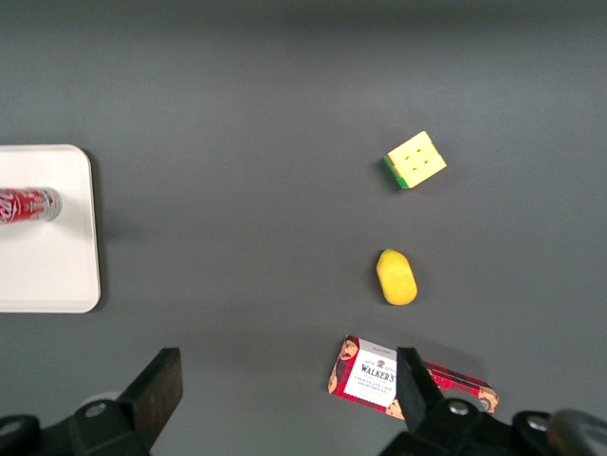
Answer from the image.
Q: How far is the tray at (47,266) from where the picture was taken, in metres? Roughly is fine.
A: 0.59 m
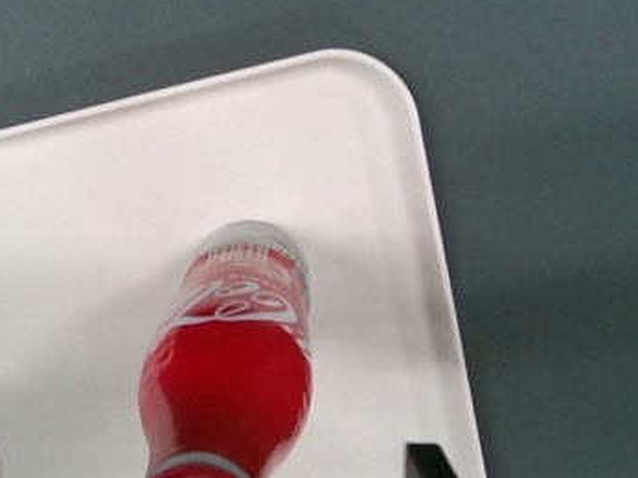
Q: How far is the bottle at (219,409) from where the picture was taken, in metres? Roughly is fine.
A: 0.17 m
